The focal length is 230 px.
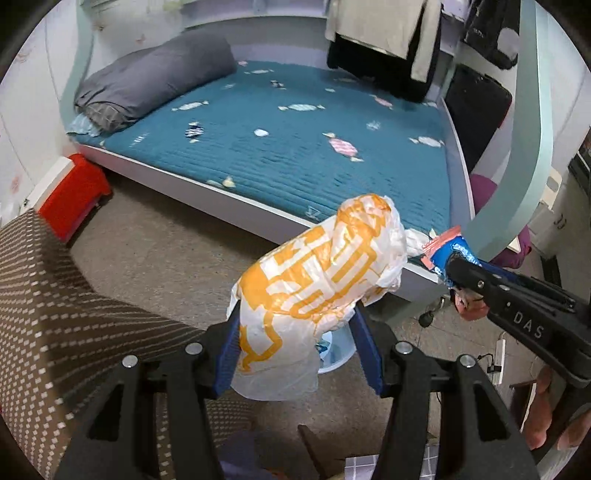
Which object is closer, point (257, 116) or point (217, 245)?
point (257, 116)

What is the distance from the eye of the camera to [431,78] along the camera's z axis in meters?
0.747

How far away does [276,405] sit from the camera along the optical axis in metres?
0.619

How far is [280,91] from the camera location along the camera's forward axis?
0.858m

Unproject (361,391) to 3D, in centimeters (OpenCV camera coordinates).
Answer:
(22.3, 49.9, 65.2)

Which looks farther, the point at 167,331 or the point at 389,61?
the point at 389,61

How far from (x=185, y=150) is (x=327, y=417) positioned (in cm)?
97.6

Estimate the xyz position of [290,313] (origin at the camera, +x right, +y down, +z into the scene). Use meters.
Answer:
(-0.003, 0.028, 0.093)

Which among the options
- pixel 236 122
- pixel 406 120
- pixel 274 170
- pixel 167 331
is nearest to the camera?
pixel 167 331

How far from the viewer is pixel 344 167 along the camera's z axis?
558 millimetres

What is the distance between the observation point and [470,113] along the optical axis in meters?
0.641

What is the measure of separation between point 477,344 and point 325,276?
1.111 metres

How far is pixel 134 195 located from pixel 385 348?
4.675 feet

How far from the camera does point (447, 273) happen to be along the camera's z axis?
151mm

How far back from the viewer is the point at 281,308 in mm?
93

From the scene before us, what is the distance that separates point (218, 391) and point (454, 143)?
886 millimetres

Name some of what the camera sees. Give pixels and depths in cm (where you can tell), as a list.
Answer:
- brown dotted table (55, 314)
- teal quilt (296, 140): 61.8 cm
- red box (74, 192)

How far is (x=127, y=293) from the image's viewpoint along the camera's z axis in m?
0.767
